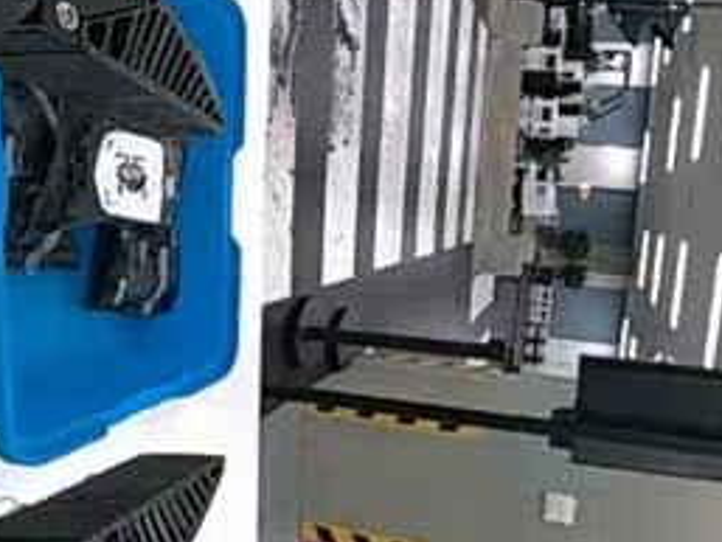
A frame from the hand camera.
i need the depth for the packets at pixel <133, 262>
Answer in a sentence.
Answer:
That's 0.48 m.
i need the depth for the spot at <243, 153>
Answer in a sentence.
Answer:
That's 0.68 m.
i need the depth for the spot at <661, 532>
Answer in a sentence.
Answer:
That's 2.30 m.
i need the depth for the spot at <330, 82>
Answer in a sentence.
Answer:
That's 2.76 m.
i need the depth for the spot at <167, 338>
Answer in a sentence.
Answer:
That's 0.56 m.
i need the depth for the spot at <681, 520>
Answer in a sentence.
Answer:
That's 2.27 m.
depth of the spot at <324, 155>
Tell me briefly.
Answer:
About 2.78 m from the camera.
